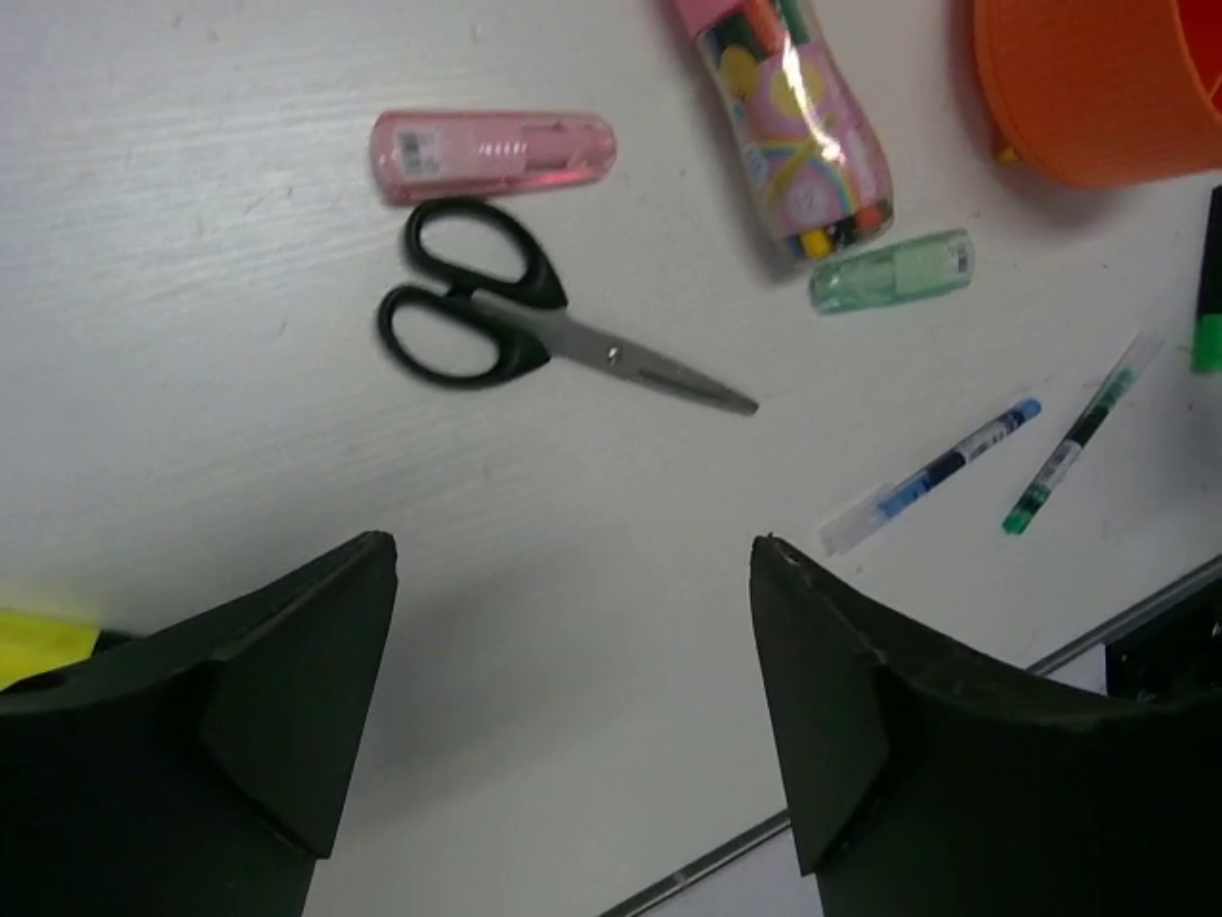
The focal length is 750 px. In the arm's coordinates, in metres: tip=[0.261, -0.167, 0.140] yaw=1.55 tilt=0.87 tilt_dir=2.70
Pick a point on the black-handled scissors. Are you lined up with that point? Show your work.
Black-handled scissors: pixel (520, 314)
Where the gripper would land if lowered vertically: (427, 476)
Offset right in the picture ~ 0.033 m
Offset up in the picture ~ 0.057 m
Picture right, in the arm's axes = (cos(yaw), sin(yaw)) = (cos(1.55), sin(1.55)) = (0.021, 1.000)
Picture up, in the arm's axes = (-sin(yaw), cos(yaw)) = (-1.000, 0.021)
Move = offset right * picture right + offset up * picture up = 0.033 * (0.021, 1.000) + 0.057 * (-1.000, 0.021) = (-0.056, 0.034) m
New position = tip + move = (0.261, -0.167) + (-0.056, 0.034) = (0.205, -0.133) m
Length of the move = sqrt((-0.056)**2 + 0.034**2) = 0.066 m
Lined up (within 0.02 m)? 0.066 >= 0.02, so no
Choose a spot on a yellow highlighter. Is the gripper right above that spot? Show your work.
Yellow highlighter: pixel (35, 644)
Where the gripper would land if lowered vertically: (427, 476)
Offset right in the picture ~ -0.117 m
Offset up in the picture ~ -0.042 m
Picture right, in the arm's axes = (cos(yaw), sin(yaw)) = (cos(1.55), sin(1.55)) = (0.021, 1.000)
Picture up, in the arm's axes = (-sin(yaw), cos(yaw)) = (-1.000, 0.021)
Move = offset right * picture right + offset up * picture up = -0.117 * (0.021, 1.000) + (-0.042) * (-1.000, 0.021) = (0.040, -0.118) m
New position = tip + move = (0.261, -0.167) + (0.040, -0.118) = (0.301, -0.285) m
Length of the move = sqrt(0.040**2 + (-0.118)**2) = 0.125 m
Lined up (within 0.02 m)? 0.125 >= 0.02, so no
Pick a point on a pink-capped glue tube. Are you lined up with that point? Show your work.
Pink-capped glue tube: pixel (430, 153)
Where the gripper would land if lowered vertically: (427, 476)
Offset right in the picture ~ 0.000 m
Offset up in the picture ~ 0.106 m
Picture right, in the arm's axes = (cos(yaw), sin(yaw)) = (cos(1.55), sin(1.55)) = (0.021, 1.000)
Picture up, in the arm's axes = (-sin(yaw), cos(yaw)) = (-1.000, 0.021)
Move = offset right * picture right + offset up * picture up = 0.000 * (0.021, 1.000) + 0.106 * (-1.000, 0.021) = (-0.106, 0.002) m
New position = tip + move = (0.261, -0.167) + (-0.106, 0.002) = (0.155, -0.165) m
Length of the move = sqrt((-0.106)**2 + 0.002**2) = 0.106 m
Lined up (within 0.02 m)? 0.106 >= 0.02, so no
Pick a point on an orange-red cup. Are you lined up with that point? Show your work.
Orange-red cup: pixel (1100, 86)
Where the gripper would land if lowered vertically: (427, 476)
Offset right in the picture ~ 0.244 m
Offset up in the picture ~ 0.145 m
Picture right, in the arm's axes = (cos(yaw), sin(yaw)) = (cos(1.55), sin(1.55)) = (0.021, 1.000)
Picture up, in the arm's axes = (-sin(yaw), cos(yaw)) = (-1.000, 0.021)
Move = offset right * picture right + offset up * picture up = 0.244 * (0.021, 1.000) + 0.145 * (-1.000, 0.021) = (-0.140, 0.247) m
New position = tip + move = (0.261, -0.167) + (-0.140, 0.247) = (0.121, 0.080) m
Length of the move = sqrt((-0.140)**2 + 0.247**2) = 0.284 m
Lined up (within 0.02 m)? 0.284 >= 0.02, so no
